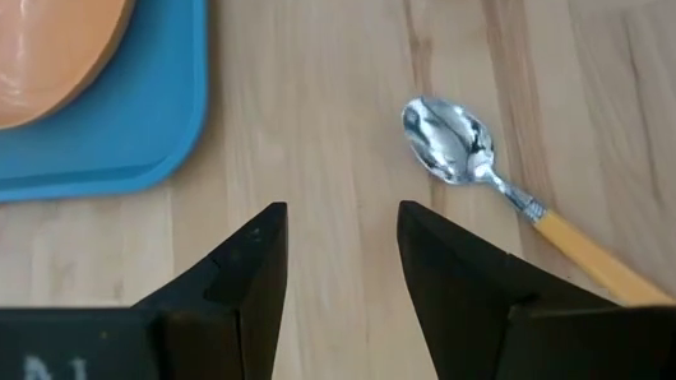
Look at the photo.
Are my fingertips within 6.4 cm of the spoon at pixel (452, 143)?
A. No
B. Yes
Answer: A
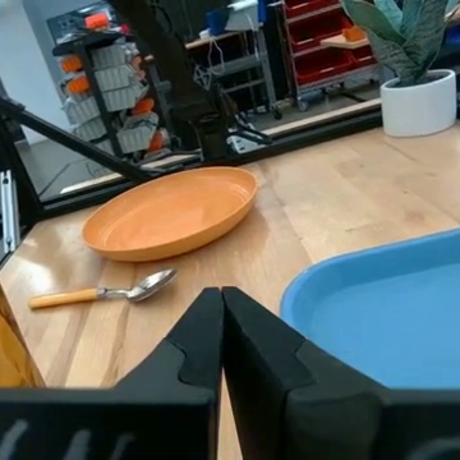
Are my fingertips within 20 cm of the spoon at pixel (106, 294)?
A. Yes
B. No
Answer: B
